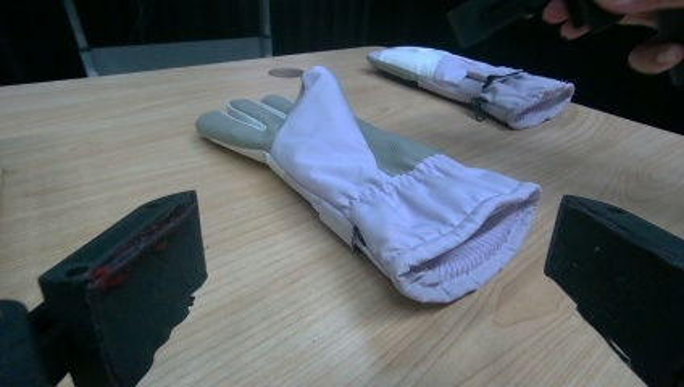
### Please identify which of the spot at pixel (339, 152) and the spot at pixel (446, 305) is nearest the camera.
spot at pixel (446, 305)

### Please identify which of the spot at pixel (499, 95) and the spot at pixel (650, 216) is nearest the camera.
spot at pixel (650, 216)

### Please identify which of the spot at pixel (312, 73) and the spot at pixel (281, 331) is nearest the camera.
spot at pixel (281, 331)

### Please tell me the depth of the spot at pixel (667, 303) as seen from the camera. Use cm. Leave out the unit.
6.2

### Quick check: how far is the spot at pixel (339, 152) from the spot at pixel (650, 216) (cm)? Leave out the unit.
21.6

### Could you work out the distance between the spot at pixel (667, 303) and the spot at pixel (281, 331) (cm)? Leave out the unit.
12.4

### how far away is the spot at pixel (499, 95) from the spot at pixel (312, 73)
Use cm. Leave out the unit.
20.0

